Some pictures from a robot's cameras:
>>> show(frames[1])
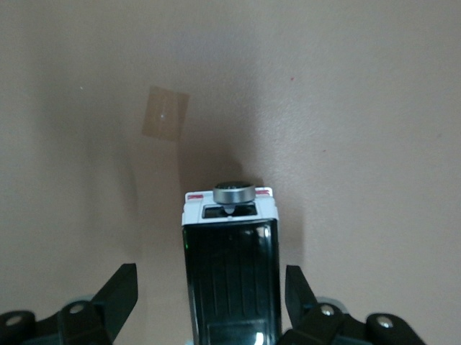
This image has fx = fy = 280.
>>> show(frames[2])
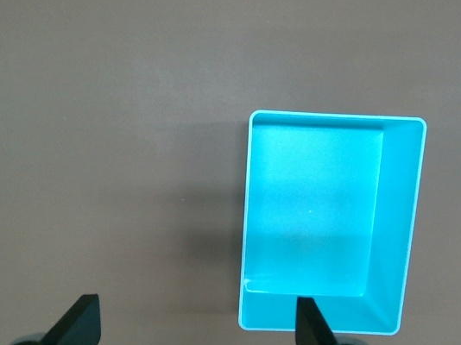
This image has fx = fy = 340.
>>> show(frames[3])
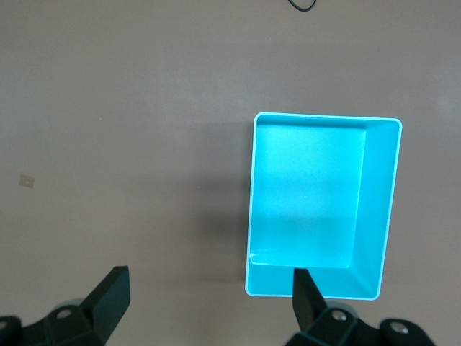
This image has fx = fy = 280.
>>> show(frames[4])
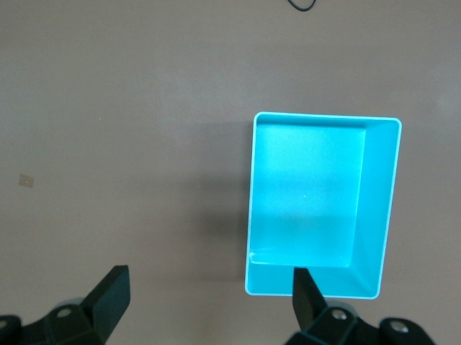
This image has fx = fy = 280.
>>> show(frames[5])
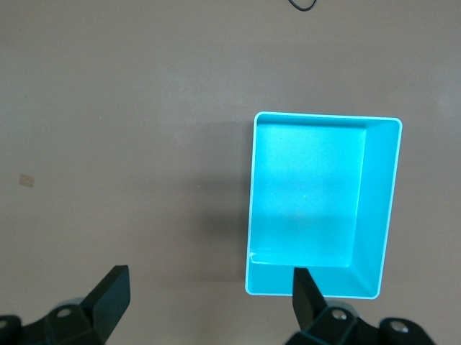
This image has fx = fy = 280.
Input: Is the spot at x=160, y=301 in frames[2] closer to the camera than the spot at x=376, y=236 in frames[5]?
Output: nope
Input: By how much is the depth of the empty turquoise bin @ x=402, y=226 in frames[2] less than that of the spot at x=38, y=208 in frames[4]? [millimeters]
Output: 79
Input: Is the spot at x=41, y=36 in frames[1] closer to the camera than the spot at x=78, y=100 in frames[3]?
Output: yep
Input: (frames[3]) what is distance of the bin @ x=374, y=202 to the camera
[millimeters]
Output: 511
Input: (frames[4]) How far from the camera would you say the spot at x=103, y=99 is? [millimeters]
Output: 539
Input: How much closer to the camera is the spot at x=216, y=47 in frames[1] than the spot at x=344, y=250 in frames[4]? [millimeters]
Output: 422
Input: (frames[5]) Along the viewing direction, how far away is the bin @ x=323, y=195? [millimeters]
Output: 562
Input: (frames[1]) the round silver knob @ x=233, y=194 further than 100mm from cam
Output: yep
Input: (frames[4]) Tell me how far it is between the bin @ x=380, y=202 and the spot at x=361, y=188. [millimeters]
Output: 65
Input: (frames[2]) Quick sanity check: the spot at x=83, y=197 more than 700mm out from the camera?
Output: nope
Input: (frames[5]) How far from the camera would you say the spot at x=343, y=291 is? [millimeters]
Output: 505
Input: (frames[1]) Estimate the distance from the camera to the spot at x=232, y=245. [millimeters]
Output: 125
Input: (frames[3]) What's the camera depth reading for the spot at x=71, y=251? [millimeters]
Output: 584
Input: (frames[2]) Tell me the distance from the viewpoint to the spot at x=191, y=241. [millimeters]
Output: 567
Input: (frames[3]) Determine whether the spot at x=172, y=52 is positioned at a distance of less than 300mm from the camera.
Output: nope
